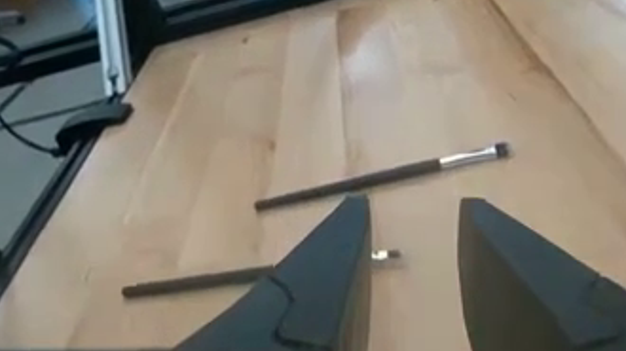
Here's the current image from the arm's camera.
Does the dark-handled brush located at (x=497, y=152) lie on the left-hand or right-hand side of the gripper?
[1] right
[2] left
1
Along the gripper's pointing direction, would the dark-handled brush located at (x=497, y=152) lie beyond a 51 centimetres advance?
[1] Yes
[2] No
2
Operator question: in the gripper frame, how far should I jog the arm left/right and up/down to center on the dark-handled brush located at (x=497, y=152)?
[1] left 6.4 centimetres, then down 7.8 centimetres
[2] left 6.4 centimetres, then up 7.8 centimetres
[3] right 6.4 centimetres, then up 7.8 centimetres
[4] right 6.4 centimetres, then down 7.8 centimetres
4
